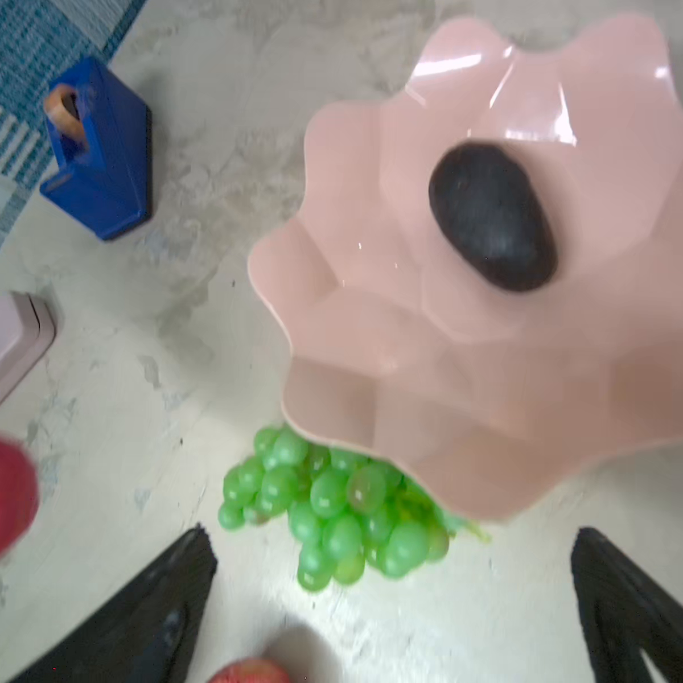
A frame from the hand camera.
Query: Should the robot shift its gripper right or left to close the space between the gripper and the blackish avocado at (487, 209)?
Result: right
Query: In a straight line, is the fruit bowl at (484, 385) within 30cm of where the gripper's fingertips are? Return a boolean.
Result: True
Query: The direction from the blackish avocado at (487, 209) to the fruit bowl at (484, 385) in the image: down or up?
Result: down
